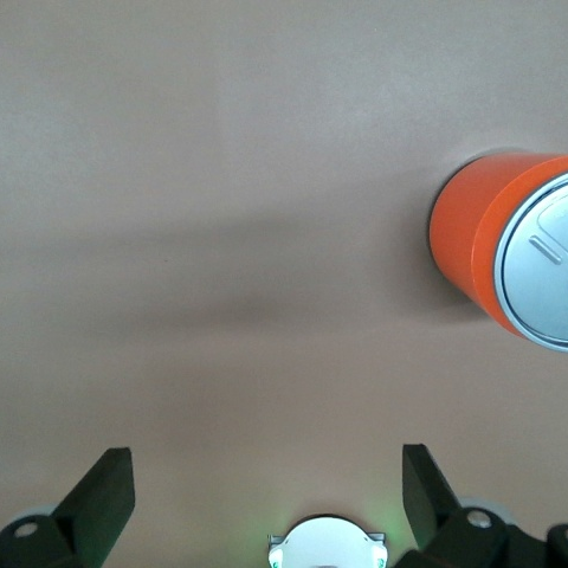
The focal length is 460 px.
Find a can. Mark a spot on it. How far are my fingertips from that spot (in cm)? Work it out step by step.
Where the fingertips would meet: at (268, 452), depth ≈ 16.4 cm
Can: at (557, 241), depth ≈ 38.4 cm
Ahead = object depth - fingertip depth = 38.4 - 16.4 = 22.0 cm
Right of the fingertips ≈ 22.9 cm
Down from the fingertips ≈ -9.7 cm
Total distance = sqrt(ahead^2 + right^2 + down^2) = sqrt(22.0^2 + 22.9^2 + (-9.7)^2) = 33.2 cm
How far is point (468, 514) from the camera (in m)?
0.104
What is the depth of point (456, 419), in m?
0.667
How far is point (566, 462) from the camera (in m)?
0.678
